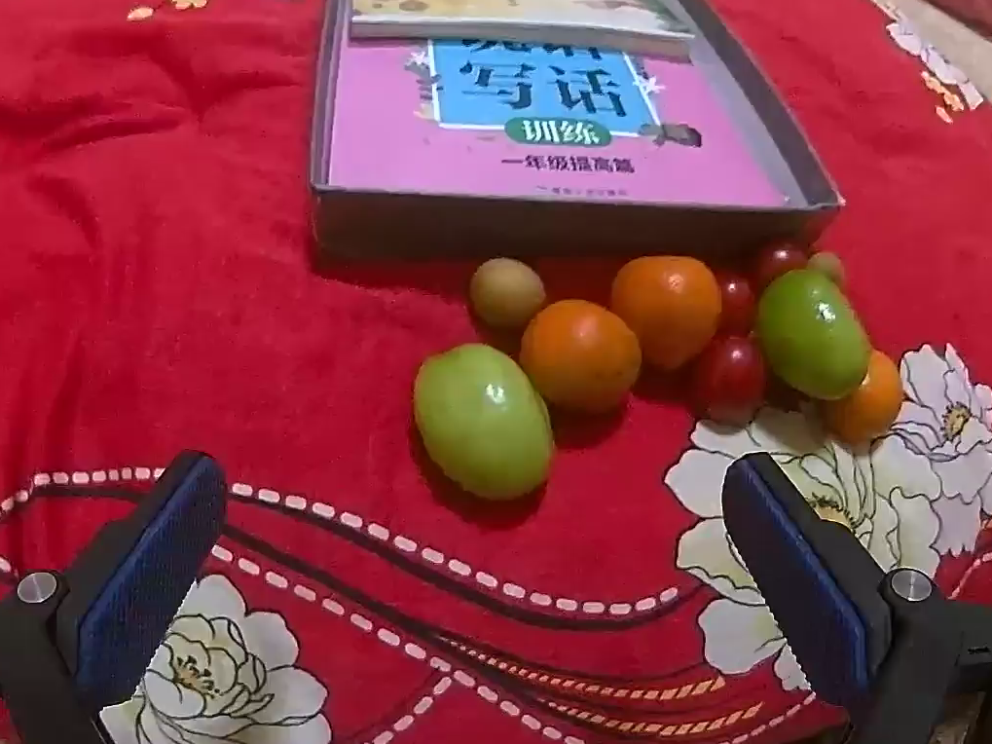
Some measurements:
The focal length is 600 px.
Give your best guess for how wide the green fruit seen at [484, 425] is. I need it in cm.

3.7

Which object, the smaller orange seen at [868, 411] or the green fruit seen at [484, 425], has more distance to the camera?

smaller orange

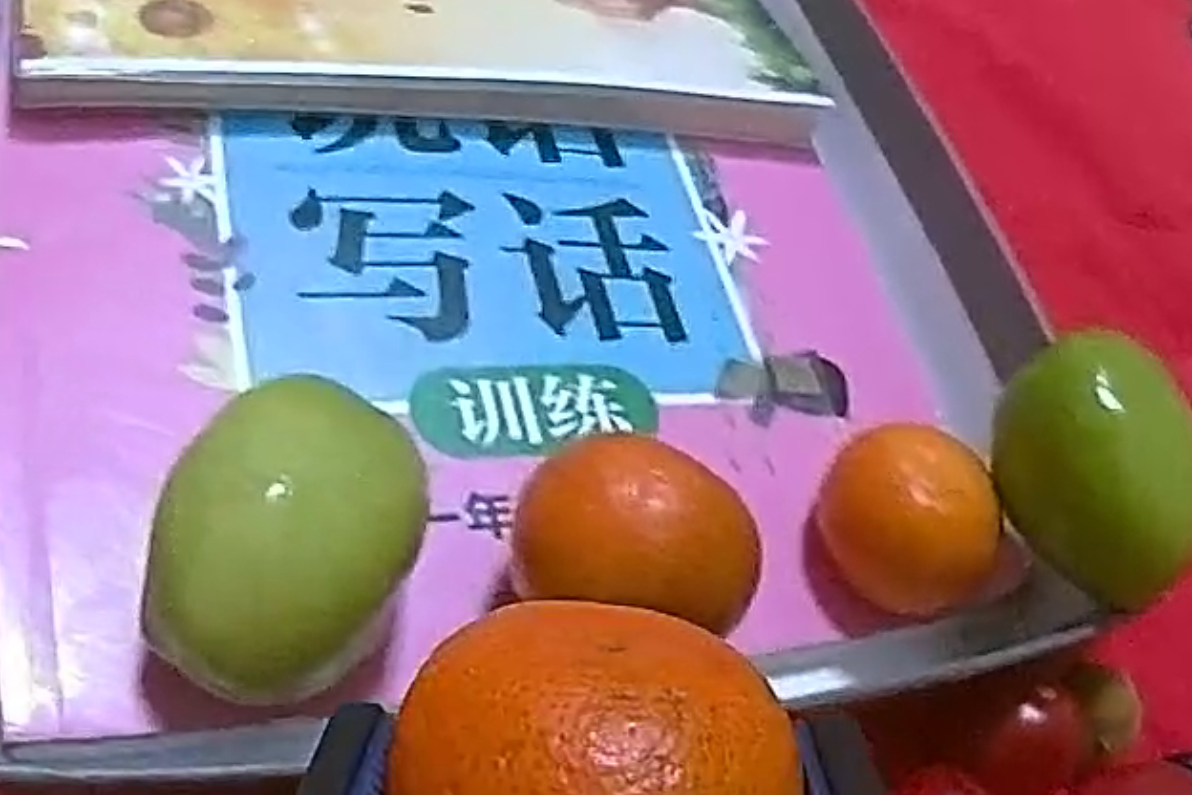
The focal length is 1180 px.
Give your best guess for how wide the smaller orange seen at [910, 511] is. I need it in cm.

3.6

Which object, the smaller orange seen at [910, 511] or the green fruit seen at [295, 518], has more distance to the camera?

smaller orange

